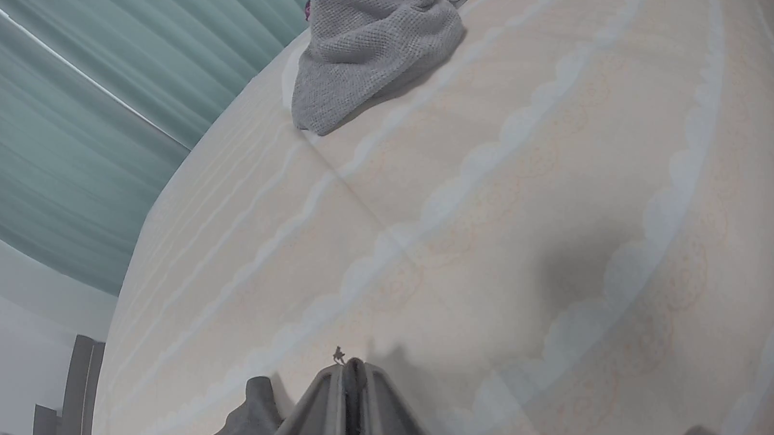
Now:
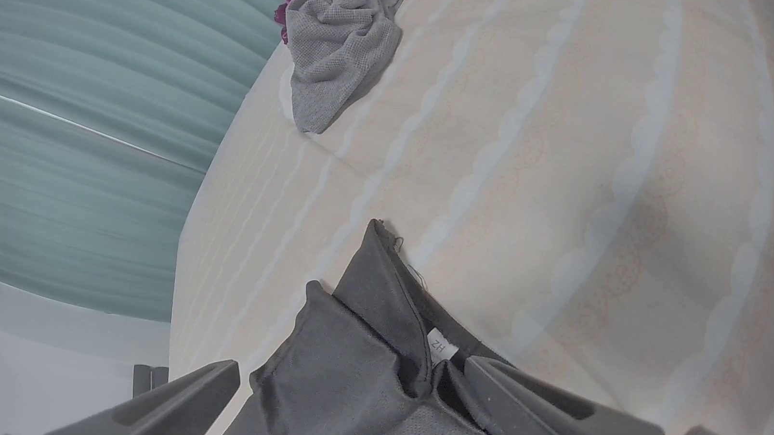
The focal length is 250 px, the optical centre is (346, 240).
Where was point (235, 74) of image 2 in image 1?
[249, 56]
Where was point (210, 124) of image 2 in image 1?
[210, 101]
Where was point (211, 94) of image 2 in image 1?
[219, 70]
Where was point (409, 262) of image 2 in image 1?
[441, 429]
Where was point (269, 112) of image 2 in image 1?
[268, 99]
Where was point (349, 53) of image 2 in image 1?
[397, 27]
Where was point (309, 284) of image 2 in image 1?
[254, 381]
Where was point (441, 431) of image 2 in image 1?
out of view
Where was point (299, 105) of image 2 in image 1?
[303, 90]
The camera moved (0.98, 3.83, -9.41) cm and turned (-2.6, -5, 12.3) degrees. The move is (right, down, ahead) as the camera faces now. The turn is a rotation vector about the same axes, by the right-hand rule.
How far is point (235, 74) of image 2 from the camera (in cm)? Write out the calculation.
In image 1: (249, 56)
Lens distortion: too large to triangulate
Depth by eye ≈ 118.4 cm
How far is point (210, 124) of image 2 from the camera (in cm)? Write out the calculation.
In image 1: (210, 101)
Lens distortion: too large to triangulate
Depth by eye ≈ 130.3 cm
